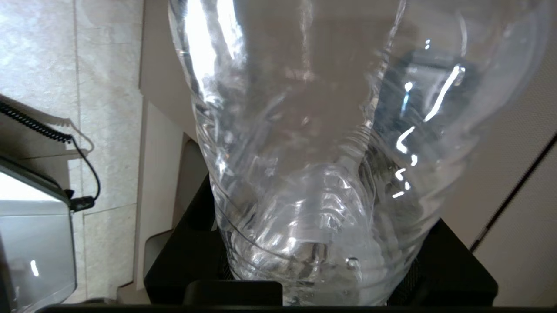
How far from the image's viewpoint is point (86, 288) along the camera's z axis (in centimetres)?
91.5

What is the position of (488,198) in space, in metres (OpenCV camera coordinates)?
(0.163, 0.030, 0.217)

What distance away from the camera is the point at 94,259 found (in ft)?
2.885

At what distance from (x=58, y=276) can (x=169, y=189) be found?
1.238 feet

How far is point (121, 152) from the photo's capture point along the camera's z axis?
765mm

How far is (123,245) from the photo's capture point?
92.1cm

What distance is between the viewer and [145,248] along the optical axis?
935 millimetres

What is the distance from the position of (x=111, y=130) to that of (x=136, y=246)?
1.412ft

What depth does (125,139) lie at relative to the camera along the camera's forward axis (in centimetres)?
75.4

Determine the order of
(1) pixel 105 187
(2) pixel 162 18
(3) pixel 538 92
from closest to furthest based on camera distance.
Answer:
(3) pixel 538 92, (2) pixel 162 18, (1) pixel 105 187

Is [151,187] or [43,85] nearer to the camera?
[43,85]

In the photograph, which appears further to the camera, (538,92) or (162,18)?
(162,18)

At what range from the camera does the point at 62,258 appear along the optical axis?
1.750ft

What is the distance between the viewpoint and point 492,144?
210 millimetres

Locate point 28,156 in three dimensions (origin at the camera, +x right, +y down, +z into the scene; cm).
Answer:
(-56.5, -0.8, 63.7)

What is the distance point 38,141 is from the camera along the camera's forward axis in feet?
2.081

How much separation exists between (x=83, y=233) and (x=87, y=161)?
244 millimetres

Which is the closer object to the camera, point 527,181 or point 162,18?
point 527,181

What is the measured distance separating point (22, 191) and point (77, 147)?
0.873 feet

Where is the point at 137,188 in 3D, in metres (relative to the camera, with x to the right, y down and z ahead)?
(-0.423, 0.086, 0.848)

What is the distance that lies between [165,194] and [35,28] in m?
0.514

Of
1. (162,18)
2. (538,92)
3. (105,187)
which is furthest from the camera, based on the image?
(105,187)

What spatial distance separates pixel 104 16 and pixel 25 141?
1.068 feet
